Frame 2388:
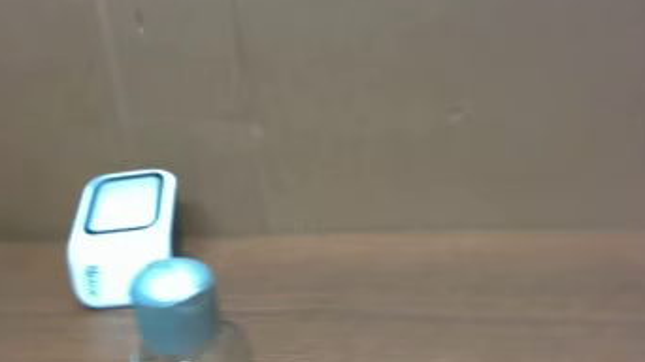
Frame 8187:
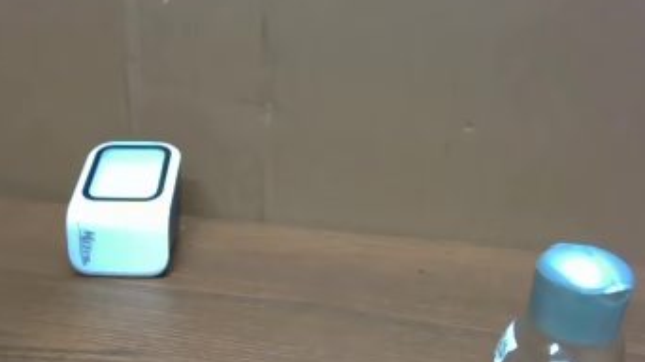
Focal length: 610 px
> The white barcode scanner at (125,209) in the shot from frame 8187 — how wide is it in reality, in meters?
My estimate is 0.09 m.
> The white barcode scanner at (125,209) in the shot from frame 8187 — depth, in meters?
Approximately 0.52 m.
